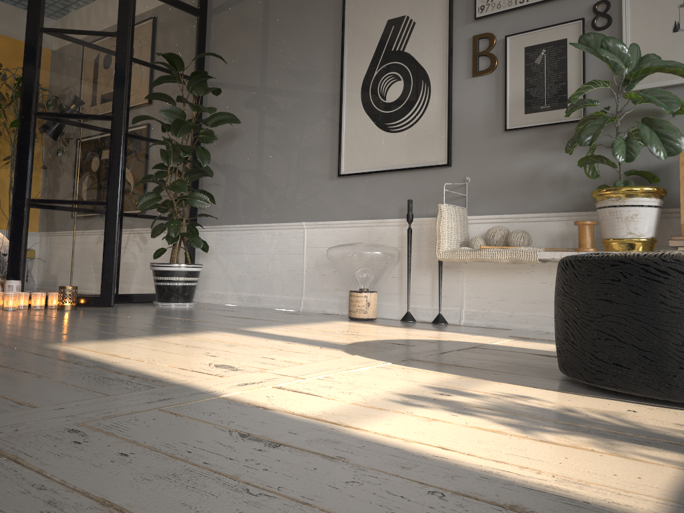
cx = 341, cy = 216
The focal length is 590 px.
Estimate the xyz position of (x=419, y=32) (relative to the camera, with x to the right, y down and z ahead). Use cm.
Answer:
(47, -111, 357)

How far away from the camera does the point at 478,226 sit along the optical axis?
3248 millimetres

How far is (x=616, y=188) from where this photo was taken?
2.50 meters

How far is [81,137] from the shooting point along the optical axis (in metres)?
3.77

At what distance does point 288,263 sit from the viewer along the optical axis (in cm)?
410

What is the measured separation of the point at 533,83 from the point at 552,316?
47.5 inches

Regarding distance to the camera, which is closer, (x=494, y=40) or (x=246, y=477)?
(x=246, y=477)

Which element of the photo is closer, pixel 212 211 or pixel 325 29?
pixel 325 29

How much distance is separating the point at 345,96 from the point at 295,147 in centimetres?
54

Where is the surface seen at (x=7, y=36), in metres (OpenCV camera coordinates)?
(-3.51, -1.89, 6.21)

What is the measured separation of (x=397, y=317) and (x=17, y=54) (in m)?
5.24

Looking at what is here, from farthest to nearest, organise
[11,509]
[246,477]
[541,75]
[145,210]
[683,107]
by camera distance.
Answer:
[145,210] → [541,75] → [683,107] → [246,477] → [11,509]

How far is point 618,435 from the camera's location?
1.06 metres

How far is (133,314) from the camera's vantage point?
330 cm

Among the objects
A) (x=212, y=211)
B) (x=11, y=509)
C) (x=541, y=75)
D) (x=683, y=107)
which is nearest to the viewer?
(x=11, y=509)

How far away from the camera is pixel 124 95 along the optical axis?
150 inches

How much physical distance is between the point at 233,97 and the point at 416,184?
72.8 inches

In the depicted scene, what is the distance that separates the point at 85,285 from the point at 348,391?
283 cm

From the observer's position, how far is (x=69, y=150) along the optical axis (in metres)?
3.75

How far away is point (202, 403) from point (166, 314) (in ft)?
7.57

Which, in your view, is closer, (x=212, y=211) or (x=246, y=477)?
(x=246, y=477)

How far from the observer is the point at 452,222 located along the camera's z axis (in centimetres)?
309

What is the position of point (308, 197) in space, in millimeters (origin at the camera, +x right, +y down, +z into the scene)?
(-226, -128, 4039)
